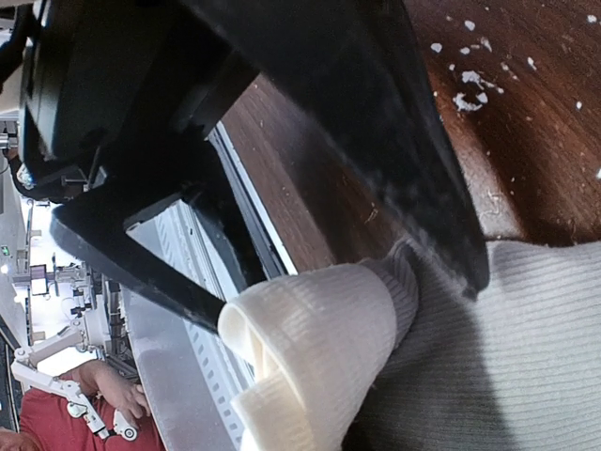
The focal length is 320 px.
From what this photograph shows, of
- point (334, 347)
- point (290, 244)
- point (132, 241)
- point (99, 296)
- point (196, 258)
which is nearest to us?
point (334, 347)

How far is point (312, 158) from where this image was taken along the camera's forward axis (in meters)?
0.129

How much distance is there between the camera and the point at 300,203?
13.6cm

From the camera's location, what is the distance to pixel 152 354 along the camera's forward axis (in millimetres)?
389

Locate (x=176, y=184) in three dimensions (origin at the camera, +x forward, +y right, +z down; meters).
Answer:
(0.104, -0.044, -0.013)

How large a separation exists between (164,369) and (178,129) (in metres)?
0.347

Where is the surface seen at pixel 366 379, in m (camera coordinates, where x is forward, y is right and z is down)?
(0.062, 0.013, 0.034)

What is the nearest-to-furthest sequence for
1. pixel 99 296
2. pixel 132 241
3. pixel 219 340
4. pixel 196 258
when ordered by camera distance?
1. pixel 132 241
2. pixel 219 340
3. pixel 196 258
4. pixel 99 296

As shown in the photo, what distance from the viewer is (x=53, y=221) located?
0.070 metres

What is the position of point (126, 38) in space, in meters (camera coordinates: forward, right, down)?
(0.043, -0.031, -0.032)

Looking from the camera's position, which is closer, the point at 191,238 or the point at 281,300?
the point at 281,300

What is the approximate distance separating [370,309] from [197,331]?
0.203 m

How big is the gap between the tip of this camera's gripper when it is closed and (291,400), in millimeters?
50

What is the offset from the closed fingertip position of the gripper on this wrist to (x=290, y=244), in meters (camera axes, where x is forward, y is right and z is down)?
(0.051, -0.008, -0.045)

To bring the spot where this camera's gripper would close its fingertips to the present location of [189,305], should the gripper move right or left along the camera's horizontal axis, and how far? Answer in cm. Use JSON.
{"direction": "left", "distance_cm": 3.5}

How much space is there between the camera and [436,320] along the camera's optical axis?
83 millimetres

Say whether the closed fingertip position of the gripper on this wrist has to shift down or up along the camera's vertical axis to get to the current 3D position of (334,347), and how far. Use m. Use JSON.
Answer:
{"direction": "up", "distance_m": 0.031}

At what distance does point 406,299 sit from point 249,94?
13.7 centimetres

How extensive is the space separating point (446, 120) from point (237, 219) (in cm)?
7.7

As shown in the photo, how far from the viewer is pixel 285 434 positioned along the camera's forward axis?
46mm

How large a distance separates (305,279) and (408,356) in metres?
0.049

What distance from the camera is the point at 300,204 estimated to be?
13.6 cm

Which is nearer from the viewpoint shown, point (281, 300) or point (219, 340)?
point (281, 300)

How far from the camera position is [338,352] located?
0.057 meters

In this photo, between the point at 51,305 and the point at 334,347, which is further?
the point at 51,305

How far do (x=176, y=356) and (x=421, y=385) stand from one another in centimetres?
27.8

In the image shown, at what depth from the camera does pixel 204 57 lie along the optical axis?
7.8cm
